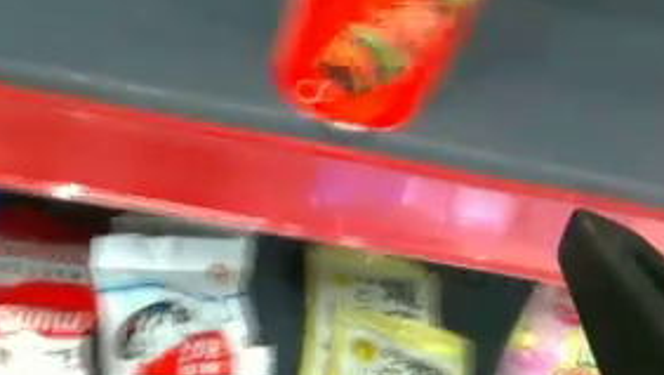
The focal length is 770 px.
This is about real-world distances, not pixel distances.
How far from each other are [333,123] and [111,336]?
405mm

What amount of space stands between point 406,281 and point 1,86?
0.586 m

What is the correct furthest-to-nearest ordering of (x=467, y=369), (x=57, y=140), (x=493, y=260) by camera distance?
(x=467, y=369) > (x=493, y=260) > (x=57, y=140)

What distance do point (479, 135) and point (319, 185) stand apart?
0.074 m

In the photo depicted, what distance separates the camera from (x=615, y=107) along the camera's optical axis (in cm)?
39.6

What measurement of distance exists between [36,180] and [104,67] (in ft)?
0.177

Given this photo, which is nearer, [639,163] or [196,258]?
[639,163]

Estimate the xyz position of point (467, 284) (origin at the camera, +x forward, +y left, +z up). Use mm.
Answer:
(866, -142, -107)

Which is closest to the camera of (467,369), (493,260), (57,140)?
(57,140)

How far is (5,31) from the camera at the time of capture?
1.022 feet

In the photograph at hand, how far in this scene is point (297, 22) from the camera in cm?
31.5

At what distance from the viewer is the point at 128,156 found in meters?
0.307

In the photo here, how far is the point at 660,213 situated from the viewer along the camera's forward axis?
361 mm

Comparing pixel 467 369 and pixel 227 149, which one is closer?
pixel 227 149

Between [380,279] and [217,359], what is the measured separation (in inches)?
8.51

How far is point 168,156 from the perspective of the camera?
30.9 centimetres

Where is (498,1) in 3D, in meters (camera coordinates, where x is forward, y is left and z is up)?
(0.438, -0.084, 0.095)

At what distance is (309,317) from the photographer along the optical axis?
0.769m

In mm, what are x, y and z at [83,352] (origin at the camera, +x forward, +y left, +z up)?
(631, 211, -141)

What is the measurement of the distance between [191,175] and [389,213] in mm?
85

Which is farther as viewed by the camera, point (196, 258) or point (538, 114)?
point (196, 258)

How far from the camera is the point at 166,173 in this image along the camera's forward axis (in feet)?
1.023

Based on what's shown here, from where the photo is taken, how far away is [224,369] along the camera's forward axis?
0.665 meters
